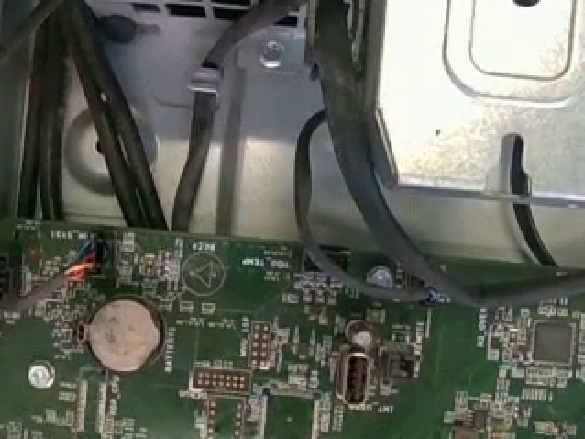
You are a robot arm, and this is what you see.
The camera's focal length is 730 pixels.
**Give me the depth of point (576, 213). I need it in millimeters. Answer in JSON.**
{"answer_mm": 225}

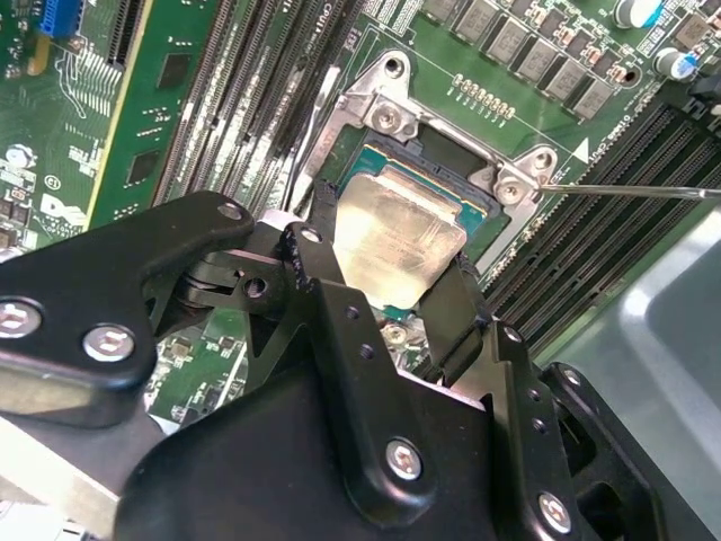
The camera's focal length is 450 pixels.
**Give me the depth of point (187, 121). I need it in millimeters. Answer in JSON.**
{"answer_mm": 135}

